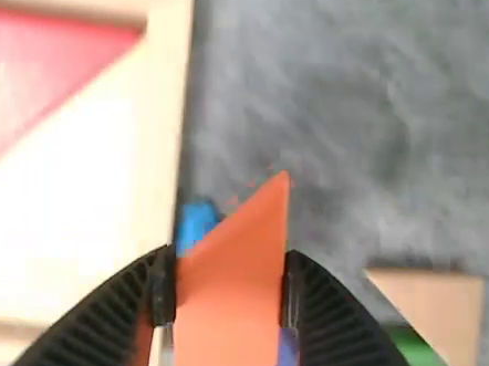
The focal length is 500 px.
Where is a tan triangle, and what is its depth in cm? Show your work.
Pixel: (436, 314)
Edge pixels: (417, 330), (477, 276)
Size in the image = sqrt((477 - 417)^2 + (330 - 276)^2) = 81 px
True size ≈ 2.4 cm
Depth = focal length * true size / size in the image = 500 * 2.4 / 81 = 14.8 cm
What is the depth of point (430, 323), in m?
0.153
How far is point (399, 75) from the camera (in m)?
0.129
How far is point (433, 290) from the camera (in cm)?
15.0
